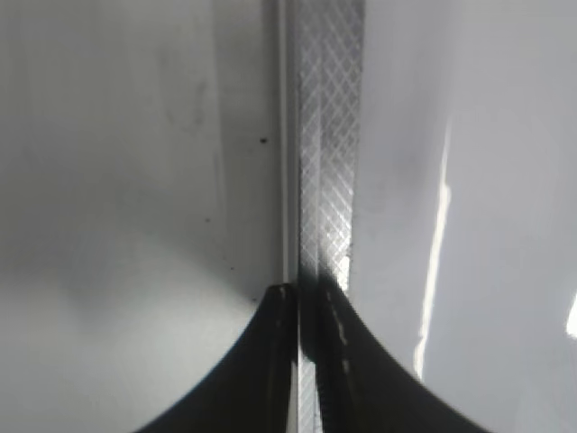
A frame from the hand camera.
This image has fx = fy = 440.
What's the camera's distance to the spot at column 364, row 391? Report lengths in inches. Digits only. 2.8
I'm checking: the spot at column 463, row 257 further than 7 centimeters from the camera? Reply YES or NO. YES
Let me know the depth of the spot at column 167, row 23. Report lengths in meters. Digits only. 0.100
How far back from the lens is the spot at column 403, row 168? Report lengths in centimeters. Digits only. 12.1
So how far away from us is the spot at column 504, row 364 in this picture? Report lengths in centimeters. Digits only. 16.1
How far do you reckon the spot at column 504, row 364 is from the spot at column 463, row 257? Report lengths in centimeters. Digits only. 5.3
